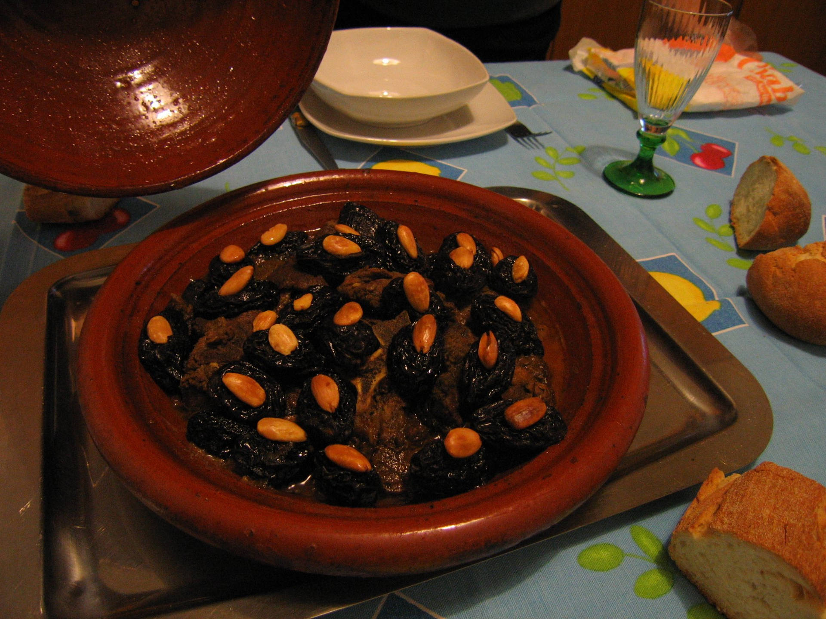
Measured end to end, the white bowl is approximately 17 cm.
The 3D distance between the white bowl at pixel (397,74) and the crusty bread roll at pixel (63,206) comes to 35 cm.
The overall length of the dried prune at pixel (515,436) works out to 5 cm.
